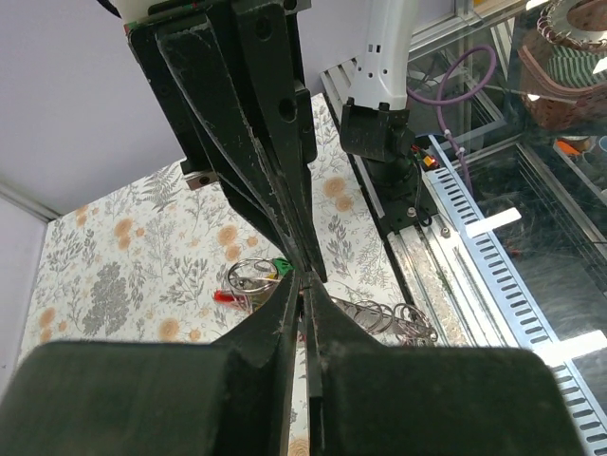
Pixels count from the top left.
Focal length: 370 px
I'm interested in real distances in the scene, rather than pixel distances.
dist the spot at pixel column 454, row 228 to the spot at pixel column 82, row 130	73.3 centimeters
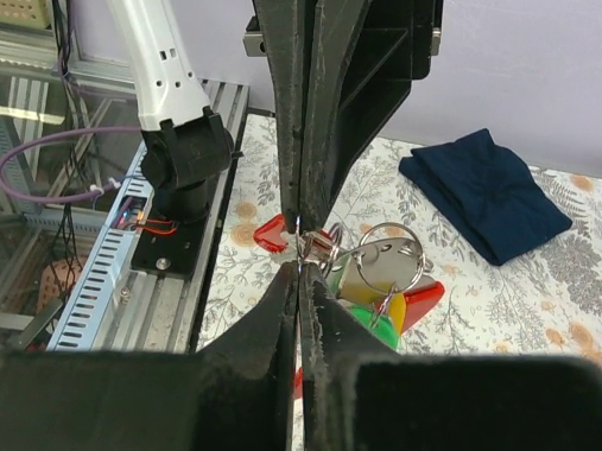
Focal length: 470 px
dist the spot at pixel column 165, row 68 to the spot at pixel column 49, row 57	44.4 centimeters
